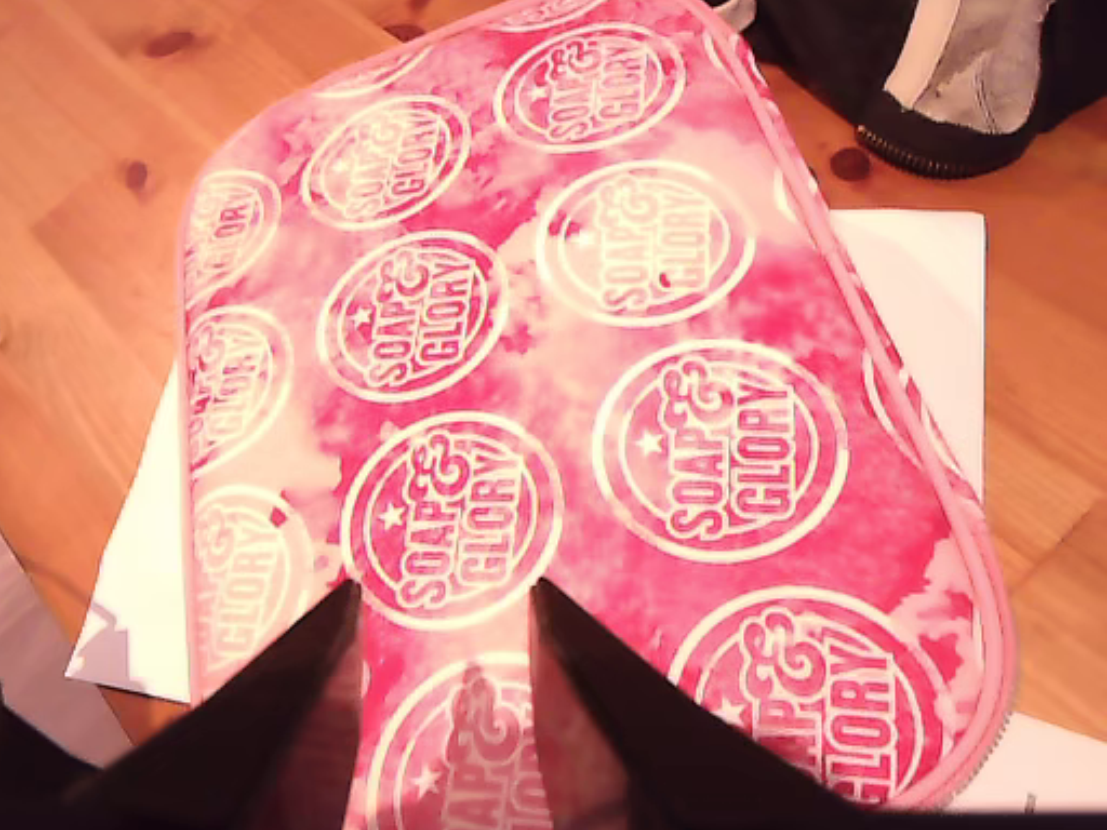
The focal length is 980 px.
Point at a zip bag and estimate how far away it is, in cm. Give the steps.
Position in the image: (589, 379)
Edges: (187, 536), (899, 358)
Apparent size = √((899 - 187)² + (536 - 358)²) = 734 px
Physical size ≈ 17.8 cm
Distance = focal length × physical size / apparent size = 980 × 17.8 / 734 = 23.8 cm
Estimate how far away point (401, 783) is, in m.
0.211
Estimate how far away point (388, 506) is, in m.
0.242
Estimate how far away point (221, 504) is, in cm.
25.7
